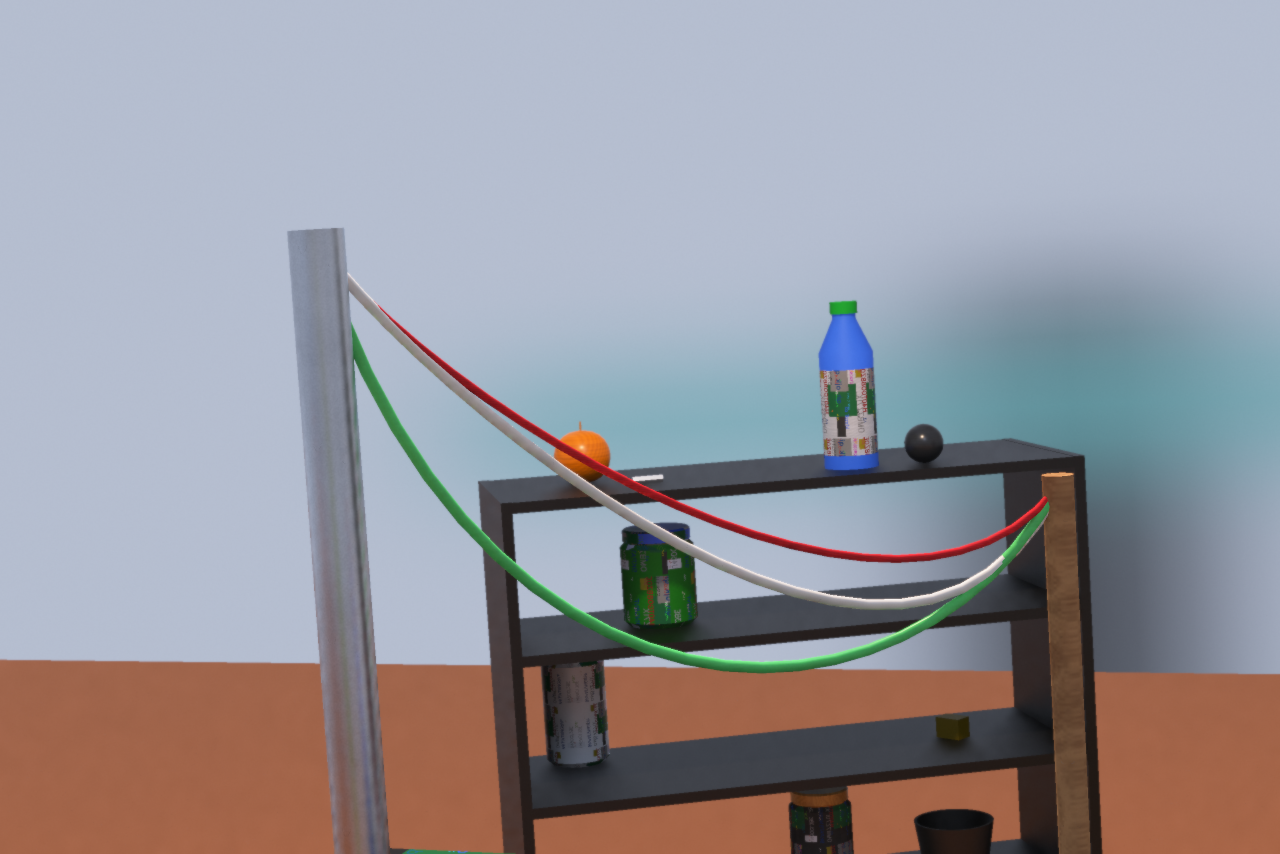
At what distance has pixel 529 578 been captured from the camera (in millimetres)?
767

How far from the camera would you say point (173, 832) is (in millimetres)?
4172

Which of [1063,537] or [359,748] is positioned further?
[1063,537]

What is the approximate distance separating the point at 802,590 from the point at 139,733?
14.763ft

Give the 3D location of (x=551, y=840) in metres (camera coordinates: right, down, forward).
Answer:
(-0.162, 0.757, 3.950)

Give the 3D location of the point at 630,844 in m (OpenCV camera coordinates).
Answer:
(-0.017, 0.753, 3.892)

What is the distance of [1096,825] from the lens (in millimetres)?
2373

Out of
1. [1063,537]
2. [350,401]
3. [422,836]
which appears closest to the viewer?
[350,401]

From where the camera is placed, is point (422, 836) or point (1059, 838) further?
point (422, 836)

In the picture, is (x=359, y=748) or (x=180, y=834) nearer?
(x=359, y=748)

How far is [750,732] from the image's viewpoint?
470.6 centimetres

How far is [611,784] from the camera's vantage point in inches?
92.24

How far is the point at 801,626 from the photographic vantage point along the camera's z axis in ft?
7.62

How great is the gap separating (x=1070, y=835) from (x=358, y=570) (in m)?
0.32

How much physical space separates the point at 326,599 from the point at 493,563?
1624mm

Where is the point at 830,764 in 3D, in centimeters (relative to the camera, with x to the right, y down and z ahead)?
(20.9, 37.1, 237.1)

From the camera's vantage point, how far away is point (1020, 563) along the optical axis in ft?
8.31

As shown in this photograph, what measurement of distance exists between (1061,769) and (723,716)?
4054mm

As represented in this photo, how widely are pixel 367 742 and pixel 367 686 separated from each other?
0.063ft

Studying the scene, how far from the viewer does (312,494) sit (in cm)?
73.3

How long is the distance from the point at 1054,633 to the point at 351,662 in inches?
11.34

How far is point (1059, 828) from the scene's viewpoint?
0.86 metres

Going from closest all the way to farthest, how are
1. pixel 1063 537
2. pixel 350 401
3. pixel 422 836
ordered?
pixel 350 401
pixel 1063 537
pixel 422 836
